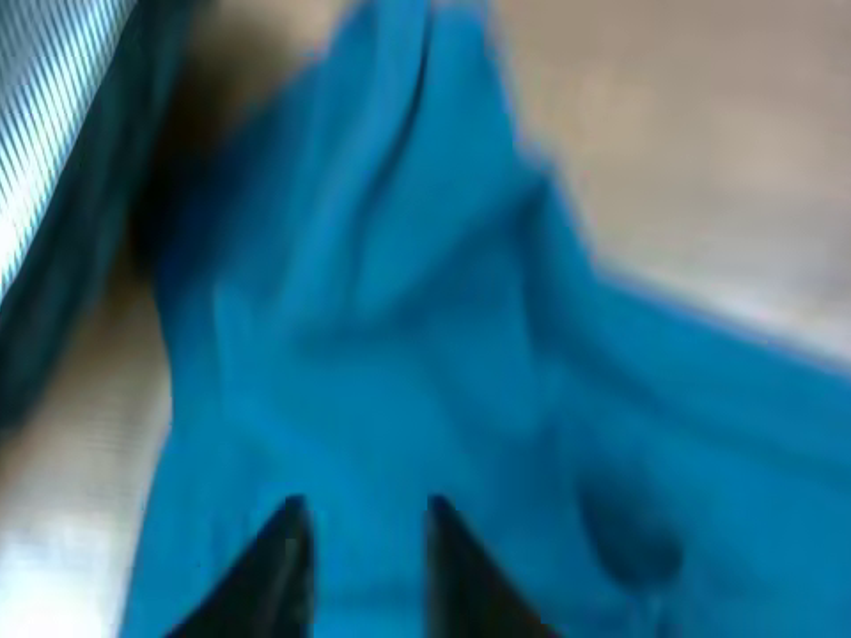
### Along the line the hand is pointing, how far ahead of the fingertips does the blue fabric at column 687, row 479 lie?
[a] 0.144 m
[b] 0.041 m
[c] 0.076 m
a

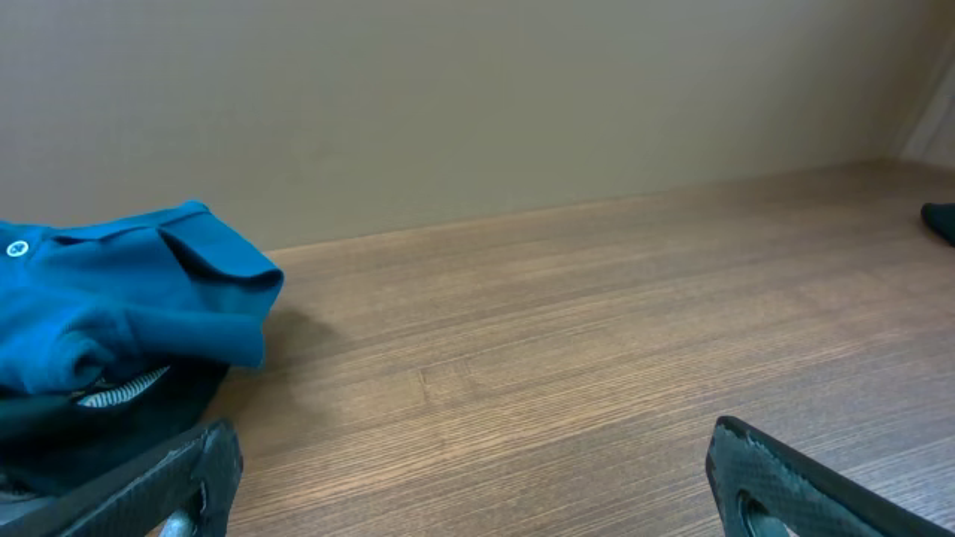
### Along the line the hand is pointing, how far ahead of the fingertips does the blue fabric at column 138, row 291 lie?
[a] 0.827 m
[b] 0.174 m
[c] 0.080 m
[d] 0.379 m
b

